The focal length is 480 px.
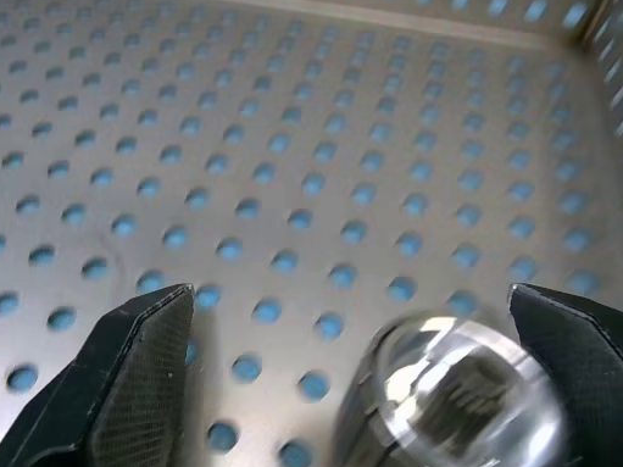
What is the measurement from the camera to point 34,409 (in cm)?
6.0

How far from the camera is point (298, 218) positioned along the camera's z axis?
0.418 feet

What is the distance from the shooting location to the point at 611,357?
7.0 cm

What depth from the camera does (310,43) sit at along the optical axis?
0.603 feet

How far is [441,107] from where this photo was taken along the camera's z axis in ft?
0.54

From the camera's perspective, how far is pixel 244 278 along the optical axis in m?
0.11

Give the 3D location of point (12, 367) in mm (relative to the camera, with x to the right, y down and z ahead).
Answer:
(-62, 28, 96)

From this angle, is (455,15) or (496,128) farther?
(455,15)

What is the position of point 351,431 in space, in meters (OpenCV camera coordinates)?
(0.006, 0.032, 0.077)

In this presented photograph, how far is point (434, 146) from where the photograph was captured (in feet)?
0.49

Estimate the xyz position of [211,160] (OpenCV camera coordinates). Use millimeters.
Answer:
(-29, -21, 140)

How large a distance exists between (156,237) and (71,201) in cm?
2.7

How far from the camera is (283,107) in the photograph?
0.16 meters

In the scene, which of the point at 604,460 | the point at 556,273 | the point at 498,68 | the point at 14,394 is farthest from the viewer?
the point at 498,68

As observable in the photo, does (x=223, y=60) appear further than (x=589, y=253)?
Yes

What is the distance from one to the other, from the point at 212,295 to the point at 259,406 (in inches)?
1.13

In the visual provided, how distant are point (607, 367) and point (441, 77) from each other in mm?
130

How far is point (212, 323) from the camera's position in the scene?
4.20 inches

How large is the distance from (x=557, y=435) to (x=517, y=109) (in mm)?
126

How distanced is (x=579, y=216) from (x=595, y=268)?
0.71 inches

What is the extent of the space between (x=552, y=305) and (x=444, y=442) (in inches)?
1.27

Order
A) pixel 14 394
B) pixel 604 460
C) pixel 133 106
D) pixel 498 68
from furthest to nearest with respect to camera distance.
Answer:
1. pixel 498 68
2. pixel 133 106
3. pixel 14 394
4. pixel 604 460

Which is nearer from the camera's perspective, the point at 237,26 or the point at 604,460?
the point at 604,460
